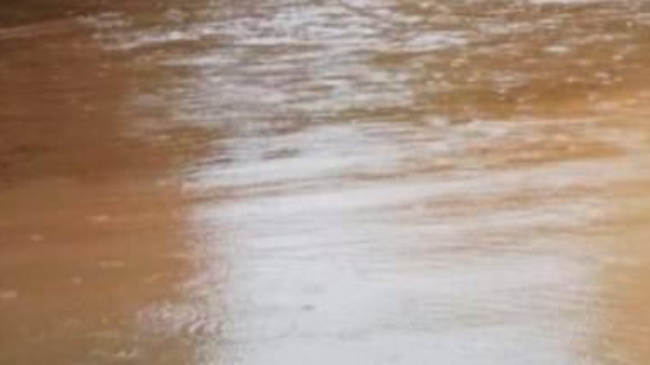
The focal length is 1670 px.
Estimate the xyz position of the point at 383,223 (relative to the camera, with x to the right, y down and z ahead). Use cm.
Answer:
(22, 16, 635)

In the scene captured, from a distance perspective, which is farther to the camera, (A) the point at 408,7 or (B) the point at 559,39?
(A) the point at 408,7

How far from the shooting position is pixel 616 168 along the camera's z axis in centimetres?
719

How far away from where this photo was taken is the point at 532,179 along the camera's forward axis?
7.00m

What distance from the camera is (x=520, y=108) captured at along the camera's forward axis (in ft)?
28.6

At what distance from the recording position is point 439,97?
9.20 meters

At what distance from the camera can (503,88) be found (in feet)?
30.9

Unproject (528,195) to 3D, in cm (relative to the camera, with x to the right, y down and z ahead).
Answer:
(83, 5, 674)

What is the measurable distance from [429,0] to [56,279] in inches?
335

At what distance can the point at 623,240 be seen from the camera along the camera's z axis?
6.00m

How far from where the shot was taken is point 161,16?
13413mm

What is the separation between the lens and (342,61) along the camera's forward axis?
35.1ft

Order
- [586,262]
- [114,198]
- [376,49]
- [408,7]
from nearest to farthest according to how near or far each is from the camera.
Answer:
[586,262] → [114,198] → [376,49] → [408,7]

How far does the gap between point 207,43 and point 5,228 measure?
5.42m

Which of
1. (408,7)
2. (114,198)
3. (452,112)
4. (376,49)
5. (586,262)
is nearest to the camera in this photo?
(586,262)

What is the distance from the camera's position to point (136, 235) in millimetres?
6337

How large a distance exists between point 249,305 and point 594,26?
700cm

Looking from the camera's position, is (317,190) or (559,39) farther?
(559,39)

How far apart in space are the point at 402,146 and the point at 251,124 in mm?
1048

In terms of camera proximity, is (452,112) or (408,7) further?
(408,7)

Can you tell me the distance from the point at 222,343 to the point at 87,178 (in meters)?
2.51

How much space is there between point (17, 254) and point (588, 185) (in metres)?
2.34

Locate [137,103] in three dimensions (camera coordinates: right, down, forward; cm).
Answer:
(-104, -44, 931)
